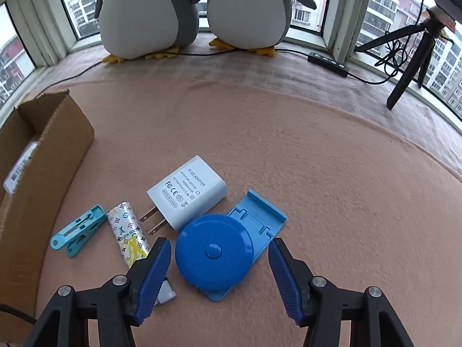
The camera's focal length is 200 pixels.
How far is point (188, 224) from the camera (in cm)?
12.8
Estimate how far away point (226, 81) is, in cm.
21.9
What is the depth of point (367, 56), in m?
0.24
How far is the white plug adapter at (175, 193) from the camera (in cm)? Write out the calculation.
Real size ≈ 3.5 cm
Endpoints: (164, 178), (194, 218)
Size in the image = √((194 - 164)² + (218 - 178)²) = 50 px
Distance from the camera = focal length × real size / size in the image = 200 × 3.5 / 50 = 14.0 cm
